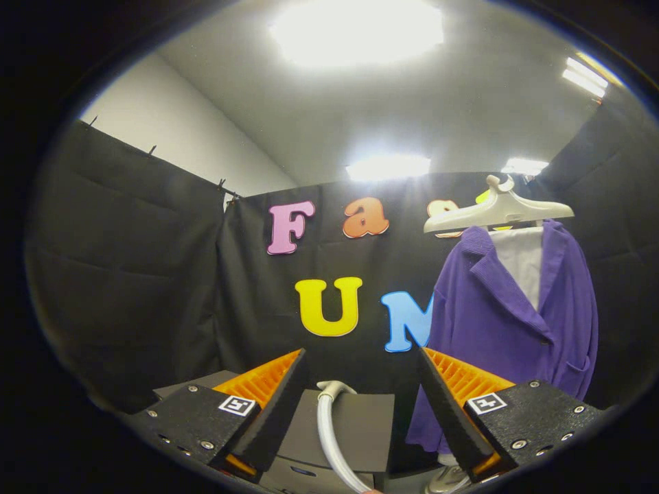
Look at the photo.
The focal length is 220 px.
[request] From the camera, how far is the purple jacket @ <506, 322>? Roughly is fine.
[reply] ~28cm.
[request] I'd like the distance from the camera to the white shirt @ <524, 264>. Roughly is fine.
[reply] ~31cm.
[request] How far away from the viewer does the point at <482, 126> sit? Roughly is fine.
[reply] ~171cm.
[request] From the purple jacket @ <506, 322>, how far is the white shirt @ <524, 264>? Roughly is fine.
[reply] ~13cm.
[request] Verify: the point at <410, 204> has smaller depth from the camera than the point at <480, 276>. Reply YES or NO.
[reply] NO.
[request] Tell me the distance between the point at <487, 141> and the point at <242, 278>. Roughly is fine.
[reply] ~298cm.
[request] Estimate how far the point at <482, 126> lies from the point at <480, 276> in the physical scene. Roughly is fine.
[reply] ~254cm.
[request] What's the straight distance from the point at <396, 219> over to the point at <474, 261>? Roughly is fine.
[reply] ~72cm.
